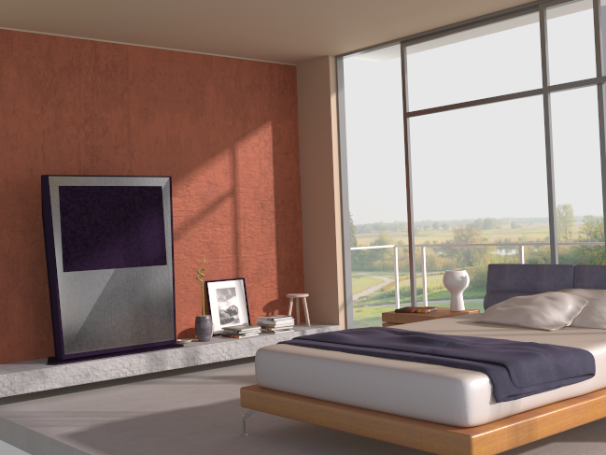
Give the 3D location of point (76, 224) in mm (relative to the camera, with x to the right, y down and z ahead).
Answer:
(-1932, -28, 7279)

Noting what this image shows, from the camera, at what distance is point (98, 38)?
25.8 feet

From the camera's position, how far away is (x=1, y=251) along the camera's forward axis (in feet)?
24.0

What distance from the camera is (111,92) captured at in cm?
795

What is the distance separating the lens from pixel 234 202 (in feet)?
28.8

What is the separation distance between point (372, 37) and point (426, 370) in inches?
181

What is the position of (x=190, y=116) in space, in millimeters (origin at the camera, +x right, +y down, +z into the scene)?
(-1127, -1126, 8460)

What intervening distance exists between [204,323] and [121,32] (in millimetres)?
2808

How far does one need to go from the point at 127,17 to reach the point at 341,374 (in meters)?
3.92

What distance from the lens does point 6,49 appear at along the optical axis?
7367 millimetres

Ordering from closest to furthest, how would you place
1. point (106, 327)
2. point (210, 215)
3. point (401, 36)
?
point (106, 327) → point (401, 36) → point (210, 215)

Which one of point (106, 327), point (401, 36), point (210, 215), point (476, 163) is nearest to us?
point (106, 327)

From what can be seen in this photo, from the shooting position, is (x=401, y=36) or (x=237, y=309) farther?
(x=237, y=309)

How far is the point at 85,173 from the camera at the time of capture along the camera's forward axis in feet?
25.5

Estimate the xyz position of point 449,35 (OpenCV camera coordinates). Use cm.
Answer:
(138, -181, 767)

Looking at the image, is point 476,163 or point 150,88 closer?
point 150,88

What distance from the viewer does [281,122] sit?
9.15 metres

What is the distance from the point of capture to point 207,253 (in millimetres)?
8551

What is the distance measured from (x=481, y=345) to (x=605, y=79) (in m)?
2.76

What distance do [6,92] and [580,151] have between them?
21.4 meters

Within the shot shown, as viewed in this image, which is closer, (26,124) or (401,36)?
(26,124)

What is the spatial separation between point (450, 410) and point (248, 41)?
5.02 meters

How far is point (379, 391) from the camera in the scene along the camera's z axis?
4451mm
